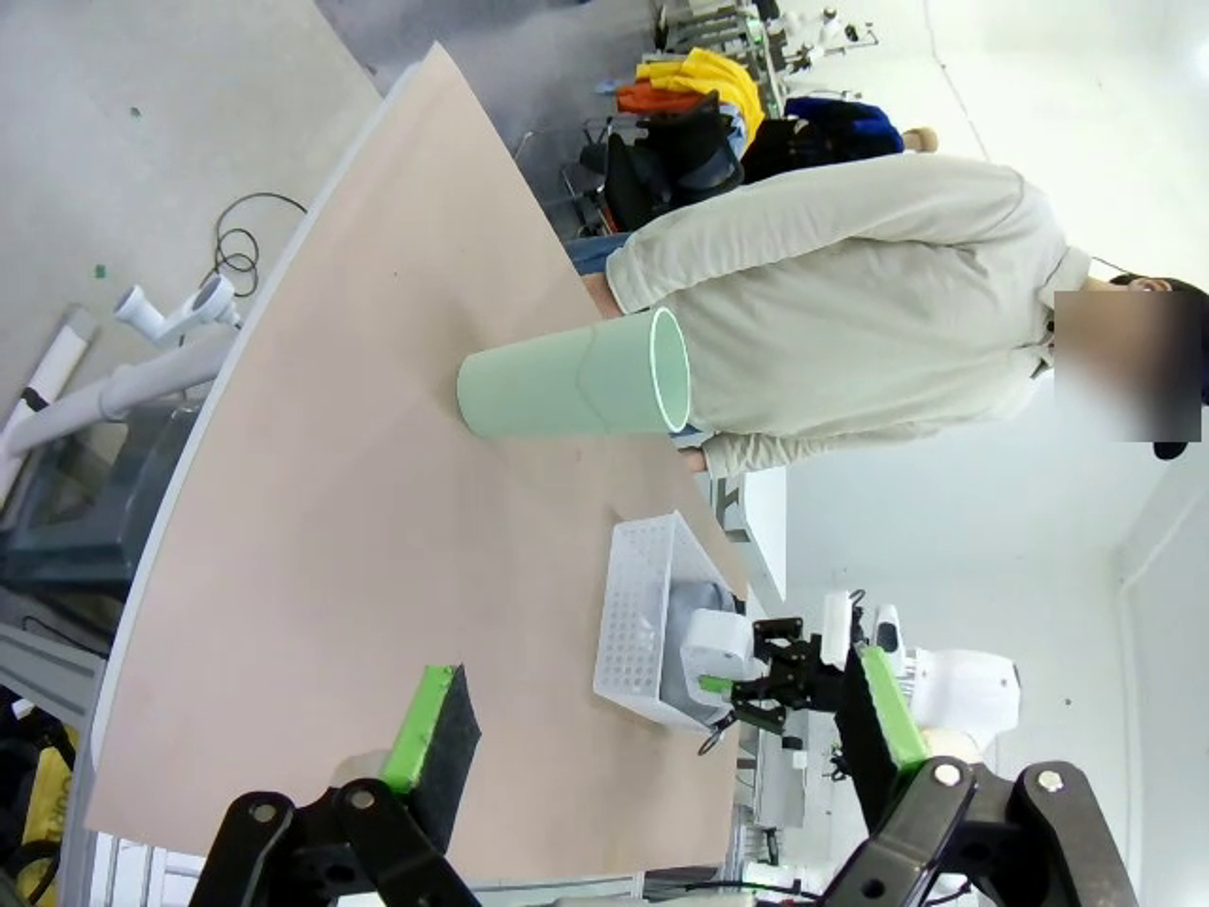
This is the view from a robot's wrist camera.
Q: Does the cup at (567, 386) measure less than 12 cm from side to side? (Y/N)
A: Y
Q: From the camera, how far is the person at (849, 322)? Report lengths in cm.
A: Around 84 cm.
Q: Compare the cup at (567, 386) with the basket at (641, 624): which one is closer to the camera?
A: Going with the cup.
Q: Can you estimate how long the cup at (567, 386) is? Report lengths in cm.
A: Looks like 17 cm.
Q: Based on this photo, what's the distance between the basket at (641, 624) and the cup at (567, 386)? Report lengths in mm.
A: Looks like 320 mm.
